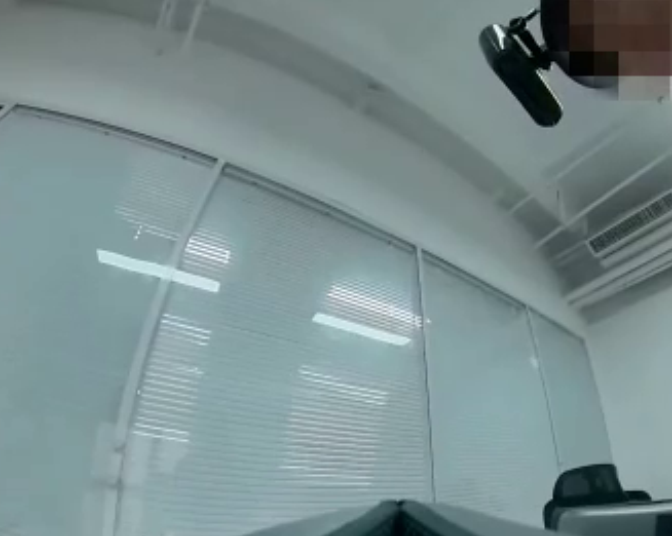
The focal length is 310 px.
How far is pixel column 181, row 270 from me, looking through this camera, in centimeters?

The depth is 105.3 cm.

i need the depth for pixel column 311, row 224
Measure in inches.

Maybe 56.5 in.

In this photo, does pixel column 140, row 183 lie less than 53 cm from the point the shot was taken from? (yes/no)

no

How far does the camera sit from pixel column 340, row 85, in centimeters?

Pixel column 340, row 85 sits about 210.1 cm away.

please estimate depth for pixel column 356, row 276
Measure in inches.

Roughly 54.2 in.

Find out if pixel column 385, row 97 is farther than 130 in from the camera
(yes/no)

no

